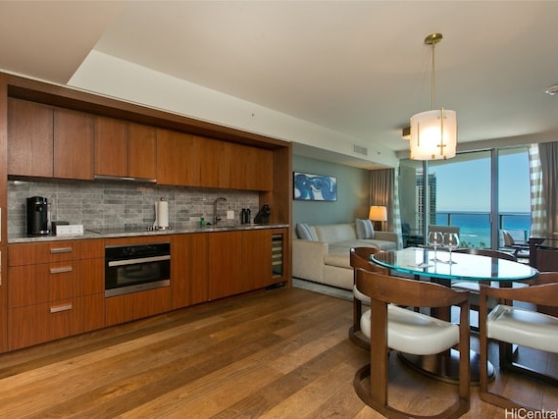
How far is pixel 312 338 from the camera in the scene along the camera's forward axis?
2.80 m

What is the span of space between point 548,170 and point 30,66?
7852 mm

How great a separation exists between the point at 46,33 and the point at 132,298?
228cm

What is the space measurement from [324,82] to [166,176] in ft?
6.97

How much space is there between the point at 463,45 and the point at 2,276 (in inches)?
165

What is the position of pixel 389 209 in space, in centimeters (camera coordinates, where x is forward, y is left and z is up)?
(781, -286, 0)

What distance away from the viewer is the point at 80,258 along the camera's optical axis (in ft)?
8.62

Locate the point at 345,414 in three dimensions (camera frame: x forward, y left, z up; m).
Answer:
(1.76, -0.39, -1.20)

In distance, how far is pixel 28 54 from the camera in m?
2.08

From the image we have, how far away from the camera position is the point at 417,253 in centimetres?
291

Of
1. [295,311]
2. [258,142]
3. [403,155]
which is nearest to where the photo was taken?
[295,311]

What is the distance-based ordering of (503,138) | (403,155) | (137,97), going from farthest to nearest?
(403,155) > (503,138) > (137,97)

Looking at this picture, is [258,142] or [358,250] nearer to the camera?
[358,250]

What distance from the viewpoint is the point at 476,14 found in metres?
2.20

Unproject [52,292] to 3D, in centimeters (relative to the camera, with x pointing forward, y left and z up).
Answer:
(248, 191, -70)

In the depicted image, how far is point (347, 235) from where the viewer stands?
6717mm

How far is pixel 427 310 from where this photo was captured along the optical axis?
3611 mm

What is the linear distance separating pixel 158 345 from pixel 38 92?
2400mm

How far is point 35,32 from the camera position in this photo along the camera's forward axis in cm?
185

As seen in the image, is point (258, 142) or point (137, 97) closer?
point (137, 97)

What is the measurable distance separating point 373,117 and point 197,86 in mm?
2787

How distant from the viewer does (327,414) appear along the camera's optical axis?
1761 millimetres

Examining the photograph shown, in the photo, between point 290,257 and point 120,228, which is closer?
point 120,228
